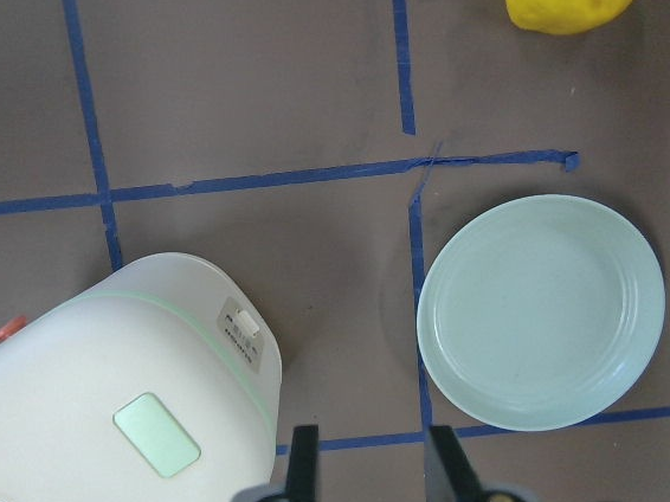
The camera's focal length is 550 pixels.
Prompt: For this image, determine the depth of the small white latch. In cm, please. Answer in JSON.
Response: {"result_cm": 37.5}

